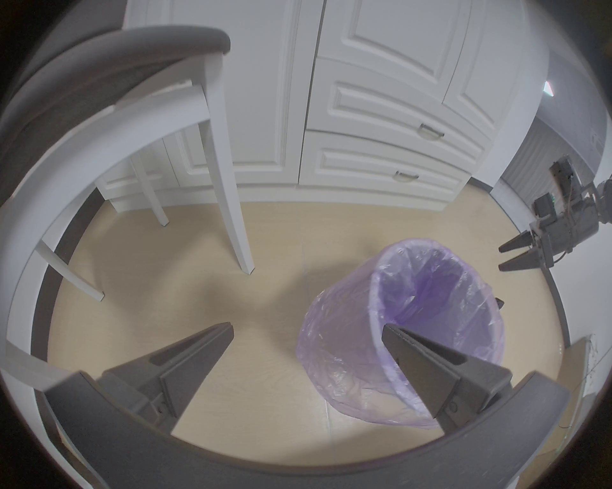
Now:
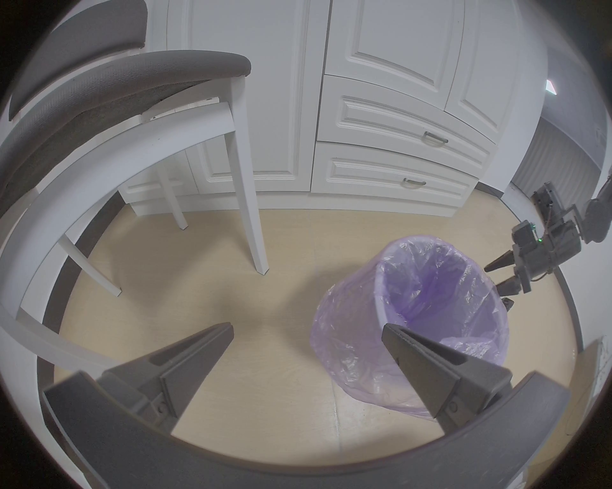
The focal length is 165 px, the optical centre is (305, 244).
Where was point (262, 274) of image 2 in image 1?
[248, 273]
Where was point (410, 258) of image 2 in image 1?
[407, 264]
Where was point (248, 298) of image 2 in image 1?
[234, 300]
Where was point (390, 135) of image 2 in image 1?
[385, 125]
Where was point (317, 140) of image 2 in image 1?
[307, 129]
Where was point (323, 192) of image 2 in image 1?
[312, 184]
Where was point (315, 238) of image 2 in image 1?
[303, 234]
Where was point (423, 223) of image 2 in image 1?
[414, 217]
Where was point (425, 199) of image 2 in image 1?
[417, 193]
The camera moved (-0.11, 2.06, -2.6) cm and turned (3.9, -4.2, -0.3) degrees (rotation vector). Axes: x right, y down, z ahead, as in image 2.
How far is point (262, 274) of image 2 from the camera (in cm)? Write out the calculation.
In image 1: (248, 273)
Lens distortion: small
With the camera's turn undone = (248, 273) rotated by (-3.9, 4.2, 0.3) degrees = (260, 284)
Parallax in y = 284 - 274 = 10 px
Pixels from centre = 284 - 244 = 40 px
Depth = (focal length × move down - pixels from centre × move ahead) / parallax = (165 × 2.06 - 40 × (-2.6)) / 10 = (339.9 - (-104)) / 10 = 443.9 / 10 = 44.4 cm
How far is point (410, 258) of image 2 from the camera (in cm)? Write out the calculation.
In image 1: (407, 264)
Lens distortion: too large to triangulate
Estimated depth ≈ 22.4 cm
